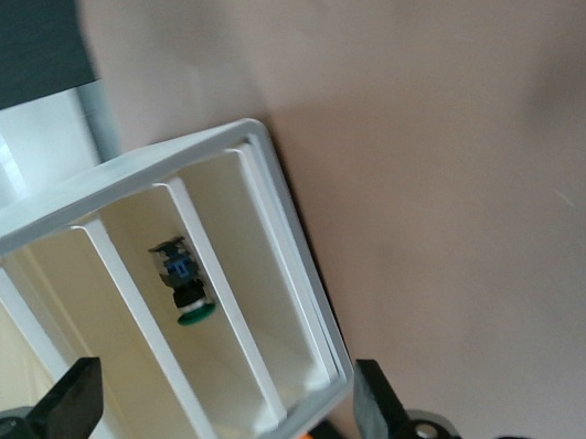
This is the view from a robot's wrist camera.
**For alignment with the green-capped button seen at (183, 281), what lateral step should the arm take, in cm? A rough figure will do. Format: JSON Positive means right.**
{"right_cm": -5}

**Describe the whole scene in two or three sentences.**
A white tray with several parallel dividers sits at an angle on a smooth, brownish surface. One of its compartments holds a small component with black, blue and green parts. Dark gripper fingers reach in from the bottom edge, and a dark area and a pale, shiny patch are visible at the upper left.

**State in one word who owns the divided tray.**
Unknown

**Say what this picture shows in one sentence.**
A white divided tray on a brownish surface holds a small dark component with a green end, with black gripper fingers visible at the bottom edge.

